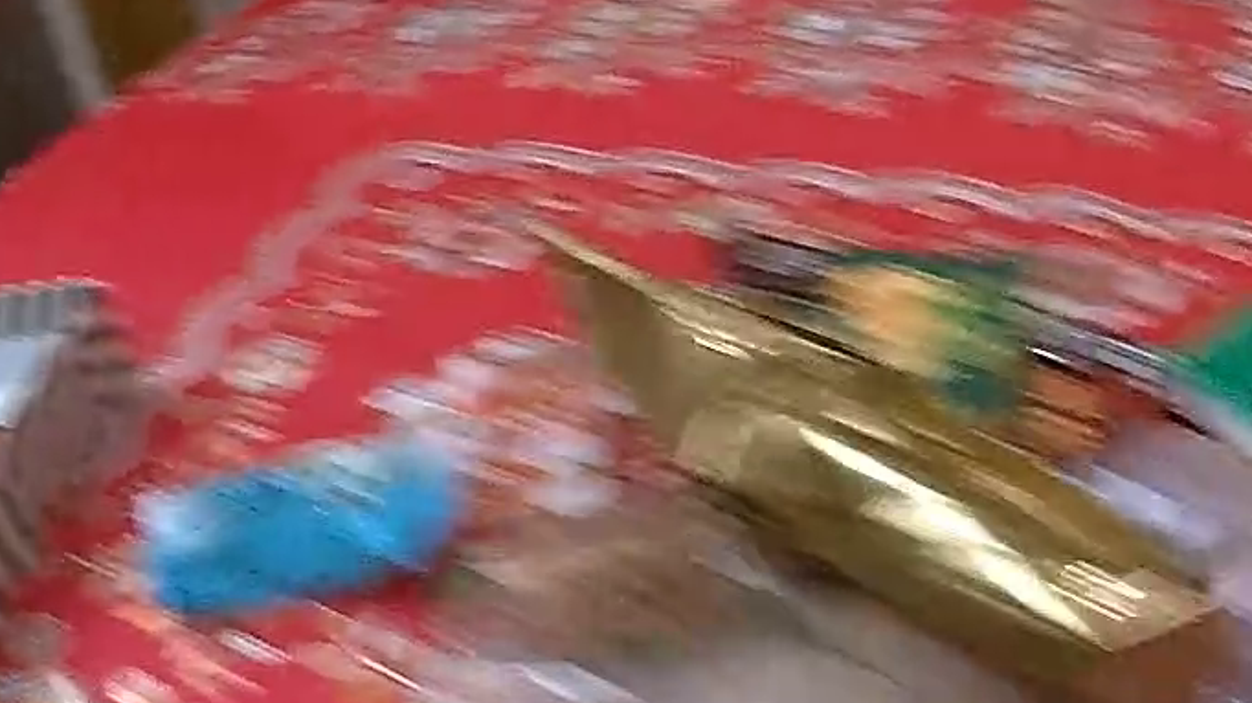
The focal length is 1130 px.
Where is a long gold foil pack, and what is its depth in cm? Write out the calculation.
Location: (845, 461)
Edge pixels: (822, 564), (924, 386)
Span in the image = √((924 − 822)² + (564 − 386)²) = 205 px
Real span ≈ 4.0 cm
Depth = focal length × real span ÷ span in the image = 1130 × 4.0 ÷ 205 = 22.0 cm
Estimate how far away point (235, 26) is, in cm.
56.4
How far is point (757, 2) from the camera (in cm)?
50.6
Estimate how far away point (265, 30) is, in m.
0.546
